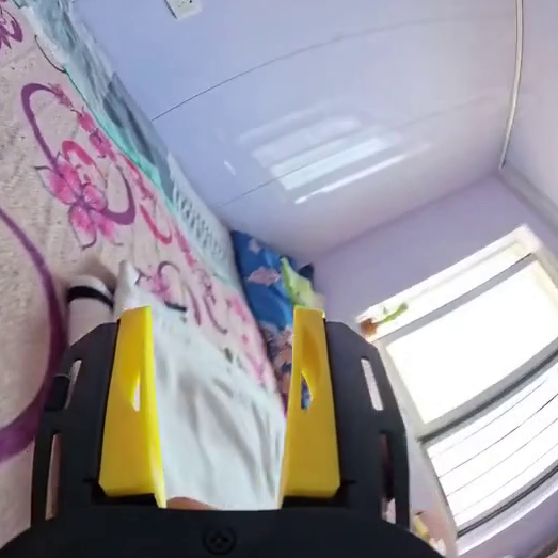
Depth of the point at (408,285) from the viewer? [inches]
75.5 in

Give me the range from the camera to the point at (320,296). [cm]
190.4 cm

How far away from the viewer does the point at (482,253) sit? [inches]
76.5 in

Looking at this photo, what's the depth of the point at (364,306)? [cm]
190.1 cm

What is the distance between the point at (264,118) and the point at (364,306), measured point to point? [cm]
125.0 cm

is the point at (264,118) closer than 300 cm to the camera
yes

